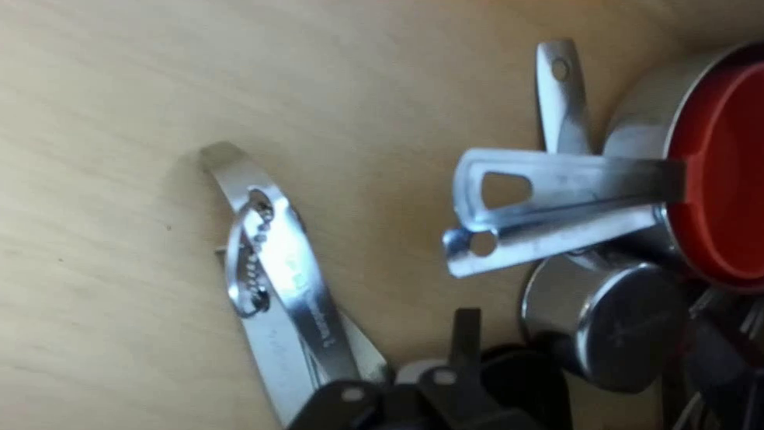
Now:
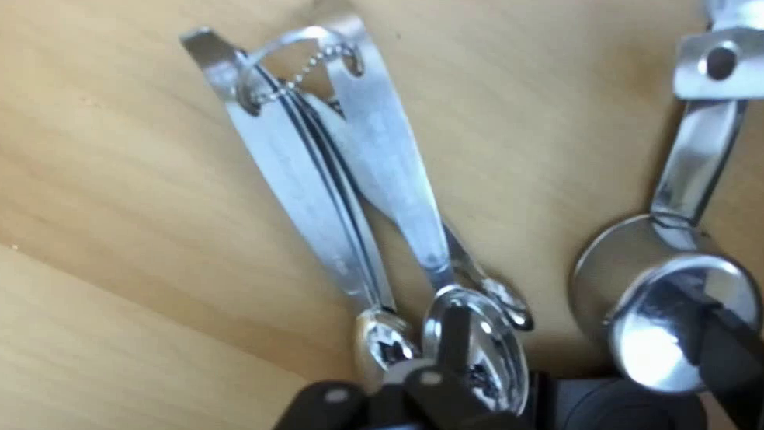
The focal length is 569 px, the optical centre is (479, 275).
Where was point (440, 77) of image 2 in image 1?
[4, 180]
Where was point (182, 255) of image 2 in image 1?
out of view
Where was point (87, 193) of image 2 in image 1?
out of view
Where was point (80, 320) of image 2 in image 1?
out of view
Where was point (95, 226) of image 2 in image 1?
out of view
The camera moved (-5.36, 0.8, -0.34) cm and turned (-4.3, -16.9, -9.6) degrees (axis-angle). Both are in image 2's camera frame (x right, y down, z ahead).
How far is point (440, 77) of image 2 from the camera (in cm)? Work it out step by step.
Match in image 1: (4, 180)
Lens distortion: small
Without the rotation = (4, 180) rotated by (4.3, 16.9, 9.6) degrees = (253, 101)
Disparity in x = 253 - 440 = -187 px
Pixels from centre = 253 - 479 = -226 px
Depth = (focal length * move right - pixels from centre * move ahead) / disparity = (569 * (-5.36) - (-226) * (-0.34)) / (-187) = (-3049.84 - 76.84) / (-187) = -3126.68 / (-187) = 16.7 cm
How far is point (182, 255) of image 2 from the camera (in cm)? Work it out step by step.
Match in image 1: out of view, so can't triangulate
Depth ≈ 17.7 cm
